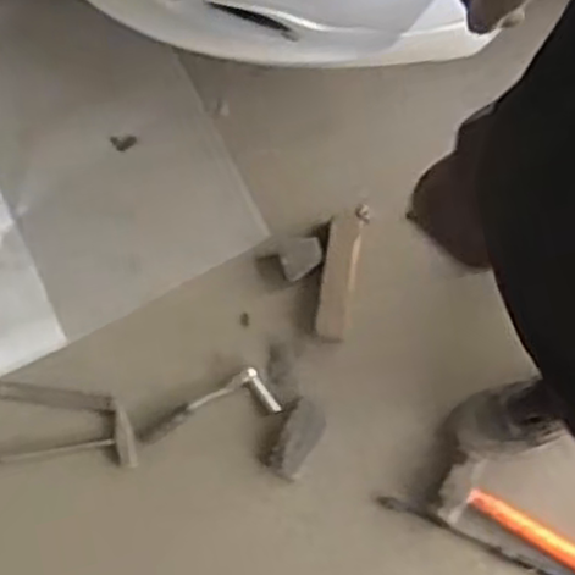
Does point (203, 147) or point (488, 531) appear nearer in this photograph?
point (488, 531)

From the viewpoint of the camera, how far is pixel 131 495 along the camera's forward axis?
1396mm

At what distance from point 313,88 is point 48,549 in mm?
831

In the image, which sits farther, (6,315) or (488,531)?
(6,315)

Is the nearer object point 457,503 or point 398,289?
point 457,503

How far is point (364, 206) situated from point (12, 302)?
579 mm

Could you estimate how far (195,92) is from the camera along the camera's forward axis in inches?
60.00

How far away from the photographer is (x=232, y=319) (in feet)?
4.735

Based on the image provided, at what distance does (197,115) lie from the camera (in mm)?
1516

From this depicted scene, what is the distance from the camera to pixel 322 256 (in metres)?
1.450

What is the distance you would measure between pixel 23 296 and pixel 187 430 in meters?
0.353

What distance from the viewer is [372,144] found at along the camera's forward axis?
1488 mm

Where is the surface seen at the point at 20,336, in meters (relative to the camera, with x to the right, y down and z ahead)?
(-0.417, 0.076, 1.470)

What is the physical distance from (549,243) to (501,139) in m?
0.083

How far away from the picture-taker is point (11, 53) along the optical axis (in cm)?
158.3

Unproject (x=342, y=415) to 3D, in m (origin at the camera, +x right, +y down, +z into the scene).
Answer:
(0.085, 0.196, 1.410)

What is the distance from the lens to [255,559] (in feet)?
4.526

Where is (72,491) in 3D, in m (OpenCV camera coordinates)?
(-0.321, 0.306, 1.410)

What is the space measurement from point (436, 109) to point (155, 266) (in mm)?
525

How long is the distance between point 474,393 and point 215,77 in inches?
26.18

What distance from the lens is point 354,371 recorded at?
142.9 cm
